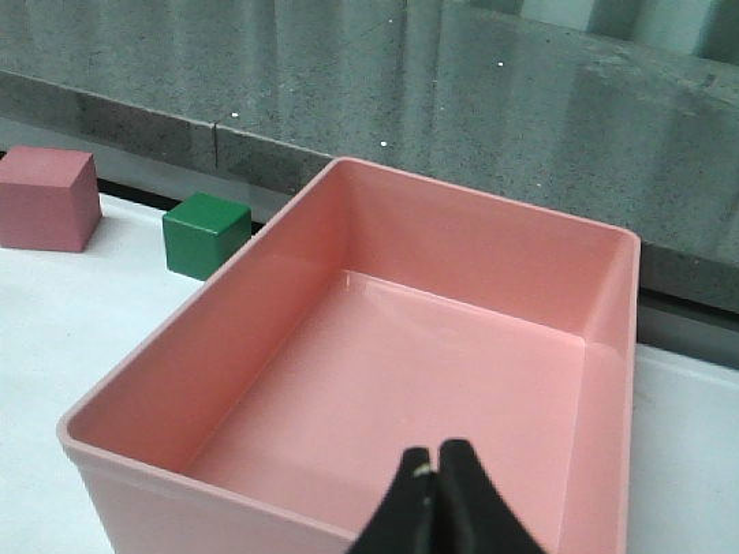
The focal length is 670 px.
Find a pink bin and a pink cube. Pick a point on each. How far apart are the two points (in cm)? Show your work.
Pink bin: at (405, 310), depth ~ 53.8 cm
Pink cube: at (49, 203), depth ~ 51.4 cm
Difference in the image plane ~ 27.9 cm
Depth difference = 53.8 - 51.4 = 2.4 cm
Straight-line distance = sqrt(difference in the image plane**2 + depth difference**2) = sqrt(27.9**2 + 2.4**2) = 28.0 cm
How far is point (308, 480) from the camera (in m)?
0.391
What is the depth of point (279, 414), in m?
0.428
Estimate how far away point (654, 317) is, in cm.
54.7
